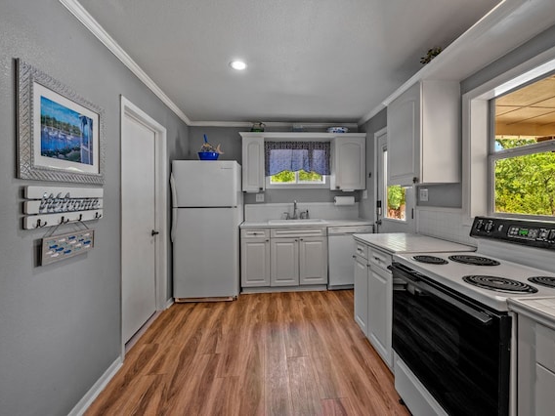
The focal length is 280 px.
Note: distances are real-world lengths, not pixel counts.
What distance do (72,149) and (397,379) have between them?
8.04 ft

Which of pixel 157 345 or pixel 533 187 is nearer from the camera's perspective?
pixel 533 187

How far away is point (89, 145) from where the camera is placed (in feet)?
5.99

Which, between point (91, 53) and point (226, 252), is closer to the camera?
point (91, 53)

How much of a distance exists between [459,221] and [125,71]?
2.92 metres

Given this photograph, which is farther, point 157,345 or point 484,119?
point 157,345

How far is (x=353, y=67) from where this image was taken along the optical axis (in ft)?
8.04

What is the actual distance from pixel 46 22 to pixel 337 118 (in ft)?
11.0

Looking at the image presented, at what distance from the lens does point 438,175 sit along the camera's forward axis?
6.90 ft

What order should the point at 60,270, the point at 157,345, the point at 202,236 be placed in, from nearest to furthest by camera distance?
the point at 60,270 → the point at 157,345 → the point at 202,236

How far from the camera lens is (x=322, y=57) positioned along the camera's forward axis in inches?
89.4

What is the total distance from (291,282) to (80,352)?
95.9 inches

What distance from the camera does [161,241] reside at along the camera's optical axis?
3.20 metres

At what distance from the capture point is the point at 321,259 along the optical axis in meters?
3.75

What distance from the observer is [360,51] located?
2.16 meters

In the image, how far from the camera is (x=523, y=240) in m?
1.48

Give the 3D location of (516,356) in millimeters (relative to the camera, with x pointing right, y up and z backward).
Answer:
(864, -539, -977)

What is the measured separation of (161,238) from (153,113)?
135 centimetres

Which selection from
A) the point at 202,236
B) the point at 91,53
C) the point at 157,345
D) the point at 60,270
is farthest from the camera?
the point at 202,236

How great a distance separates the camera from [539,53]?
151 centimetres

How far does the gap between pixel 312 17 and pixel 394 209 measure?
7.67ft

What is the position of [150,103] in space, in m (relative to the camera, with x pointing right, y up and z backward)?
(-1.27, 1.05, -2.86)

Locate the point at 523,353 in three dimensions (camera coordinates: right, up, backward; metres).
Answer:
(0.87, -0.51, -0.96)
